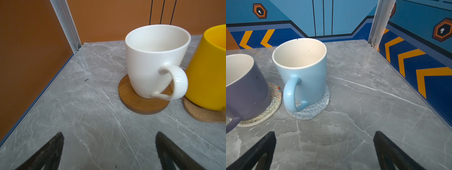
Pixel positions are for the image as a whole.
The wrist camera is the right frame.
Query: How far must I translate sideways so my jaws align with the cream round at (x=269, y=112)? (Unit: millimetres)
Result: Around 113mm to the left.
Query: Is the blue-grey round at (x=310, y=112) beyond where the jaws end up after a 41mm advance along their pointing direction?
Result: yes
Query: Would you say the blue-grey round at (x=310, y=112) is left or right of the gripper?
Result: The answer is left.
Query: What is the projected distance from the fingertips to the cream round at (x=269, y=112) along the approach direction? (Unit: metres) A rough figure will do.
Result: The cream round at (x=269, y=112) is 0.09m ahead.
